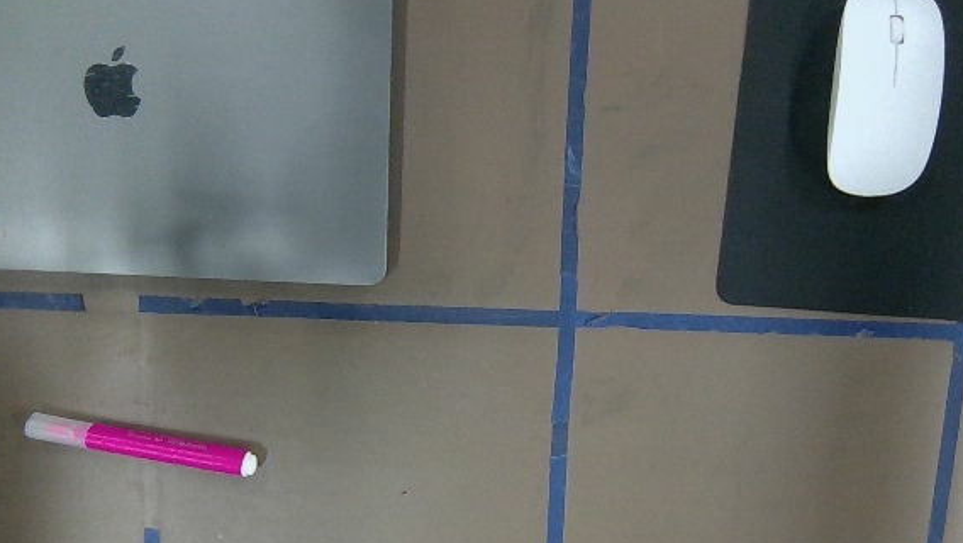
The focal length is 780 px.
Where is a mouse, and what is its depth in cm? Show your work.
Pixel: (890, 46)
Opposite edges: (832, 85), (942, 97)
Size in pixels = sqrt((942 - 832)**2 + (97 - 85)**2) = 111 px
Actual size ~ 6.0 cm
Distance from the camera = focal length * actual size / size in pixels = 780 * 6.0 / 111 = 42.2 cm
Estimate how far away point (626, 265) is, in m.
0.458
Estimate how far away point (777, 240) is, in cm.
45.8
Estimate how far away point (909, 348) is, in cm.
47.0
